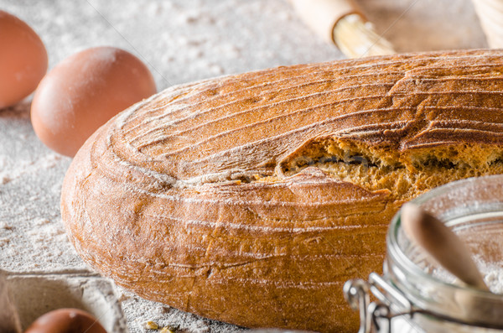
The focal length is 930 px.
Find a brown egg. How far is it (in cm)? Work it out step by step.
Location: (86, 96)
Edges: (35, 131), (139, 59)
Size in pixels = √((139 − 35)² + (131 − 59)²) = 126 px
Real size ≈ 5.2 cm
Distance = focal length × real size ÷ size in pixels = 930 × 5.2 ÷ 126 = 38.4 cm
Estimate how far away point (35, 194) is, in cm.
38.4
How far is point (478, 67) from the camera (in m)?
0.326
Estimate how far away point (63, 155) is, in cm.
40.1
